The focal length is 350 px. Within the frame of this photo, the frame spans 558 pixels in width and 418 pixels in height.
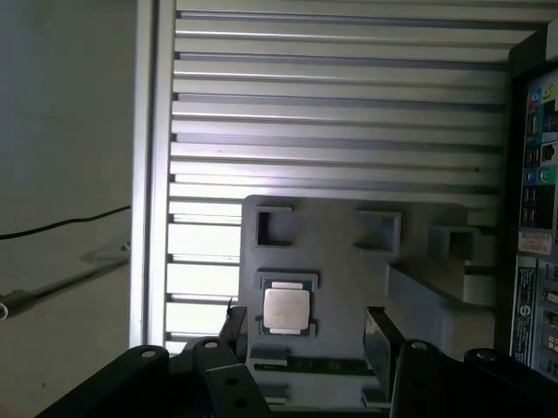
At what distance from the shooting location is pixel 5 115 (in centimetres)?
118.5

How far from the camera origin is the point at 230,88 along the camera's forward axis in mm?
335

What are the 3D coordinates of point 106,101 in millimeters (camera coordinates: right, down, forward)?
(-595, -385, 1176)

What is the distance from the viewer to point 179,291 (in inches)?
13.53

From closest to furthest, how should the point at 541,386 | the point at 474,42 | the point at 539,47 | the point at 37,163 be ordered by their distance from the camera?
the point at 541,386, the point at 539,47, the point at 474,42, the point at 37,163

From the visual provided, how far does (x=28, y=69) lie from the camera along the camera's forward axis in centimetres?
118.0

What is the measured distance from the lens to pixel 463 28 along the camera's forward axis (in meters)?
0.328

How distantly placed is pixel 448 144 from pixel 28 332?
146.1cm

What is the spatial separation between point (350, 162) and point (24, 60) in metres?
1.359

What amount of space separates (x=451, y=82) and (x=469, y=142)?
0.061 metres

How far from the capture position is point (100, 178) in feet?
3.890

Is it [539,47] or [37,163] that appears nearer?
[539,47]

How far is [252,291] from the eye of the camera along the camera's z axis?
0.333 metres

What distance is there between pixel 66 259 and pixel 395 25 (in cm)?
126.7

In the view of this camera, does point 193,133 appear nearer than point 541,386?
No

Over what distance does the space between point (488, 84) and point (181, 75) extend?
0.299 m

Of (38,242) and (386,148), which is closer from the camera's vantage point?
(386,148)

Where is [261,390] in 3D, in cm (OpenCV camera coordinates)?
(-1.7, 16.9, 32.5)

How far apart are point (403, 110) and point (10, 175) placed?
1362 mm

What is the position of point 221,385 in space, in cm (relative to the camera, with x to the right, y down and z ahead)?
(-1.4, 4.2, 8.4)

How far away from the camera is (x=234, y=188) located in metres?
0.338

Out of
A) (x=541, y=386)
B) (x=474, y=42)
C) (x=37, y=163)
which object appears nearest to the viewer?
(x=541, y=386)

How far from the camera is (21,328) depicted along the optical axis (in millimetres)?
1212
